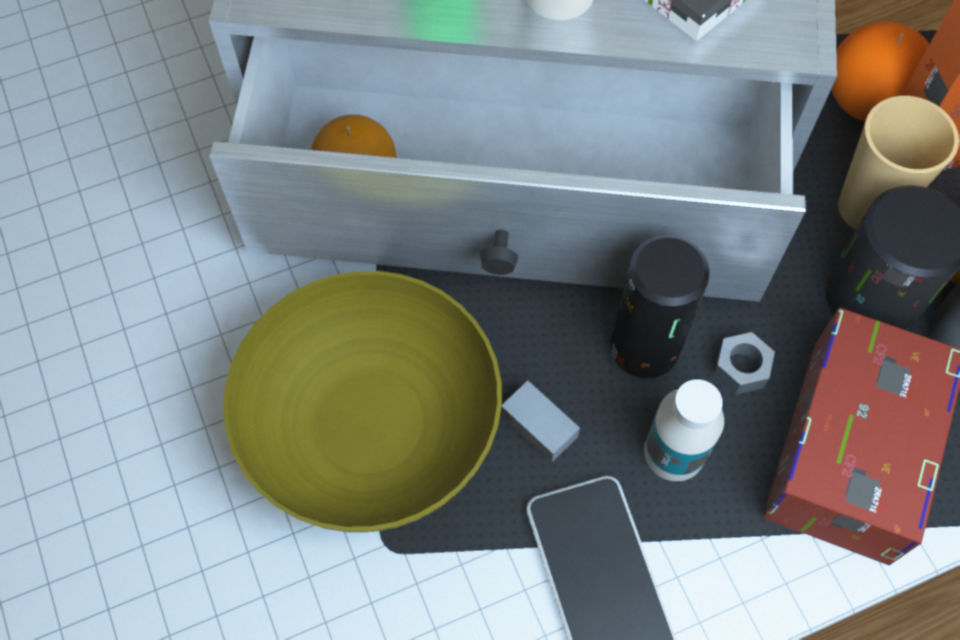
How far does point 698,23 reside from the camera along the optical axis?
0.768m

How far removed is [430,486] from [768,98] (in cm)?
38.8

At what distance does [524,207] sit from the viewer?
2.556 ft

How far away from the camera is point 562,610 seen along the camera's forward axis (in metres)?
0.775

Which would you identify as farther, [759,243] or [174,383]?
[174,383]

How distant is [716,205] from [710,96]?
0.187m

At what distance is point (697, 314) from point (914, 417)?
0.181 meters

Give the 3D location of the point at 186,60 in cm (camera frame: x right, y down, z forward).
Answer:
(-25.6, -22.6, 98.4)

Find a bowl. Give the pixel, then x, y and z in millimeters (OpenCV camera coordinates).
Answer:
(362,401), at (-88, 61, 844)

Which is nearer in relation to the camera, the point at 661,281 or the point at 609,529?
the point at 661,281

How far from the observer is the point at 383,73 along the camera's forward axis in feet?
3.029

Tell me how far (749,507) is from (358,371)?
1.000ft

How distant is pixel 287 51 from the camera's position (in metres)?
0.911

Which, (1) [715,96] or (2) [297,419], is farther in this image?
(1) [715,96]

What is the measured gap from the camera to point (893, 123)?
859mm

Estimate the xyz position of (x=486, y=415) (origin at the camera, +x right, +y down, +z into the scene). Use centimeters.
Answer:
(0.5, 6.8, 80.4)

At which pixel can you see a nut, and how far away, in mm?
[751,350], 853 mm

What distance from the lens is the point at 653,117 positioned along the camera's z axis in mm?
937

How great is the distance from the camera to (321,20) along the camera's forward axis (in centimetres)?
79.3
